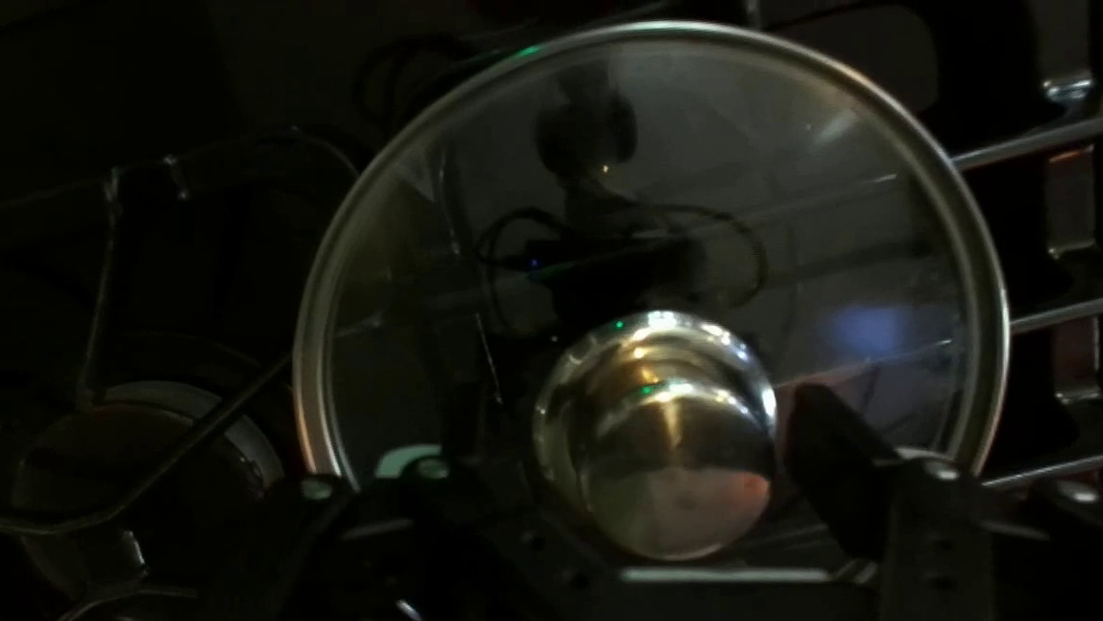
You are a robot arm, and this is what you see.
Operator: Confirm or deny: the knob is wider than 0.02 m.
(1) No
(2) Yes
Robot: 2
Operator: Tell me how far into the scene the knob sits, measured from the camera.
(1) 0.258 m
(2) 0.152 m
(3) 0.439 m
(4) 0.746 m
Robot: 2
